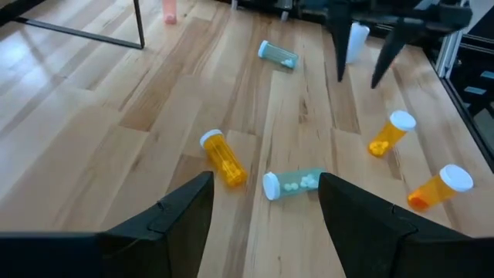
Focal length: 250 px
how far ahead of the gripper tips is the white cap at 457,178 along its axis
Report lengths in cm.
11.5
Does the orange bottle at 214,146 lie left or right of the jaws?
left
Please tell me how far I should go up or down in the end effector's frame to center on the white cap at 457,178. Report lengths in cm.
down: 6.0
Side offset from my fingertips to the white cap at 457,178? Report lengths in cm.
right: 19.0
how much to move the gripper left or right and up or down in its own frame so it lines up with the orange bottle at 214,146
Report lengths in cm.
left: 4.7 / down: 4.3
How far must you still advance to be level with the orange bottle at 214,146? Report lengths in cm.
15.7
